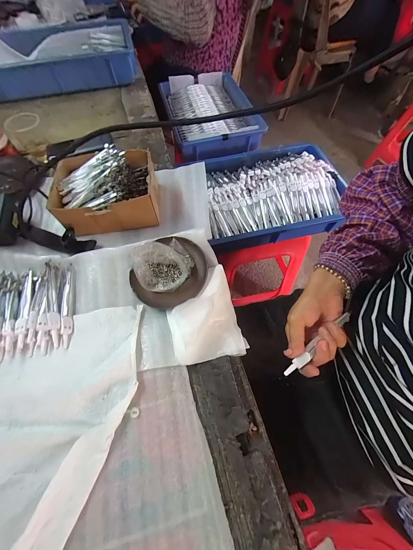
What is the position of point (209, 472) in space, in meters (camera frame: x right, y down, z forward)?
(0.004, 0.210, 0.234)

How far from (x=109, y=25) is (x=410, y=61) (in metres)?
2.31

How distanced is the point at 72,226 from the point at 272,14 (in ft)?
8.30

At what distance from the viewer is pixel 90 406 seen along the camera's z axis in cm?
26.1

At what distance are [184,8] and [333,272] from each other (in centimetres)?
94.6

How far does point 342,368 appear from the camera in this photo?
330mm

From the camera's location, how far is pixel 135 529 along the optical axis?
21.6 centimetres

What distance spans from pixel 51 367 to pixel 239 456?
0.25 meters

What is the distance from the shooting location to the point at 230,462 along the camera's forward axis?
8.93 inches

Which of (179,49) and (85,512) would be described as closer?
(85,512)

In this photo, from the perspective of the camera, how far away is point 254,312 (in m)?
0.39

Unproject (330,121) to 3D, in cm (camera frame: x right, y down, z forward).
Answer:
(93.6, -115.7, 165.7)

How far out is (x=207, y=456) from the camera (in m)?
0.24

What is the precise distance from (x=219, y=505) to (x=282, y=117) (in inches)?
76.30

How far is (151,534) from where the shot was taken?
0.21 m

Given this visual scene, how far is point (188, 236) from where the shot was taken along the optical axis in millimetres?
352

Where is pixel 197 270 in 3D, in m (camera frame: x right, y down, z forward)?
(-0.013, -0.007, 0.335)

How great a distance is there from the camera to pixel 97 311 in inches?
12.33

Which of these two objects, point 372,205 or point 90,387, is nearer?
point 90,387

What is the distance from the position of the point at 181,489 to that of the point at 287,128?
2.02 m

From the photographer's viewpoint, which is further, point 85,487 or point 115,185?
point 115,185

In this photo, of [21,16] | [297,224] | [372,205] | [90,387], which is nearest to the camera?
[90,387]

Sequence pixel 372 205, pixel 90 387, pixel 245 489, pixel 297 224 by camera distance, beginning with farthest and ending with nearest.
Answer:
pixel 297 224
pixel 372 205
pixel 90 387
pixel 245 489
